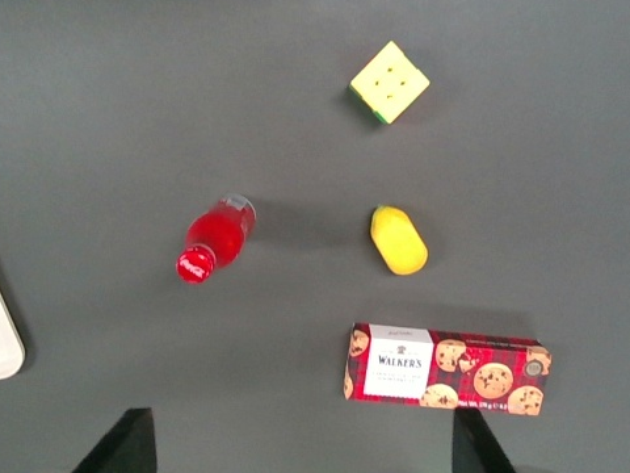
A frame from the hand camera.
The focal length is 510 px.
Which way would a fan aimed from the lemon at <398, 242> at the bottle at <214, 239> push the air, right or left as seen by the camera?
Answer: left
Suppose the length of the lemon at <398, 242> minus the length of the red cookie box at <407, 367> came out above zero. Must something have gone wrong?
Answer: yes
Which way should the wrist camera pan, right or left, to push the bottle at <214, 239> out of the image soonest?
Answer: right
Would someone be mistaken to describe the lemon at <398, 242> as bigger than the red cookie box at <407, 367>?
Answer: yes
